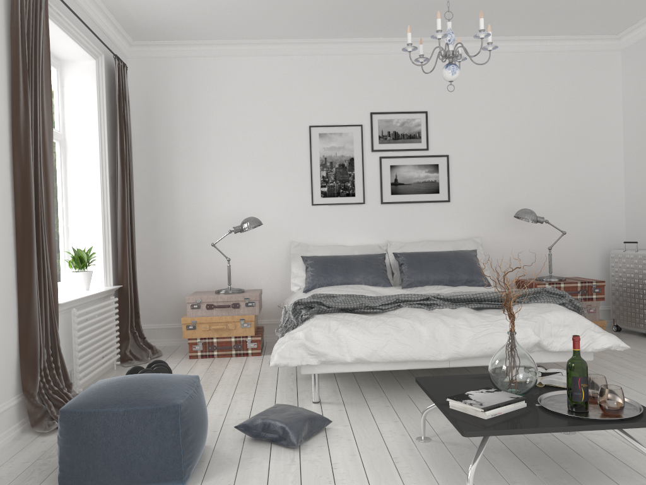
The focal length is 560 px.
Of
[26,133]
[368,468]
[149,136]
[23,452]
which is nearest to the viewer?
[368,468]

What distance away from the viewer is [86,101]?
476cm

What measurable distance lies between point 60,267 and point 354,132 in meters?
3.03

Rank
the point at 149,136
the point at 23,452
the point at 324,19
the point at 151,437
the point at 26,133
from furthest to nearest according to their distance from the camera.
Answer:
the point at 149,136 → the point at 324,19 → the point at 26,133 → the point at 23,452 → the point at 151,437

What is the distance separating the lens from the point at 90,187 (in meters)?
4.77

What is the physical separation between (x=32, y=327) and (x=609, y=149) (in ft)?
18.3

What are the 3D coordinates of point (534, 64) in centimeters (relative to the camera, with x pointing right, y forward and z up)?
(221, 583, 186)

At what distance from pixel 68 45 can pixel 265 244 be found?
2.48m

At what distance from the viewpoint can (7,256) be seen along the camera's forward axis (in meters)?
3.10

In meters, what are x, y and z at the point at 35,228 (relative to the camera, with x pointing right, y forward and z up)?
(-1.71, 3.32, 0.08)

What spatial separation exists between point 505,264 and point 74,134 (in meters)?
4.31

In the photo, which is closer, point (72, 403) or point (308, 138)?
point (72, 403)

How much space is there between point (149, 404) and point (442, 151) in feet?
14.0

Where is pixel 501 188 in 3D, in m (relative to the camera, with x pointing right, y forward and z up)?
(1.86, 5.83, 0.56)

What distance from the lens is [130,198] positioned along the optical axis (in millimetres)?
5109

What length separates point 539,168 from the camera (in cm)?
585

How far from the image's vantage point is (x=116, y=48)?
5246mm

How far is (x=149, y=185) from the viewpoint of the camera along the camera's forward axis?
562 centimetres

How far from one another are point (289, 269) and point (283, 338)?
225 cm

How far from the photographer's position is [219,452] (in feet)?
9.10

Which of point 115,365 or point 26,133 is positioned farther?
point 115,365

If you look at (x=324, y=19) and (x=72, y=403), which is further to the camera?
(x=324, y=19)

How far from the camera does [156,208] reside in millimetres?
5626
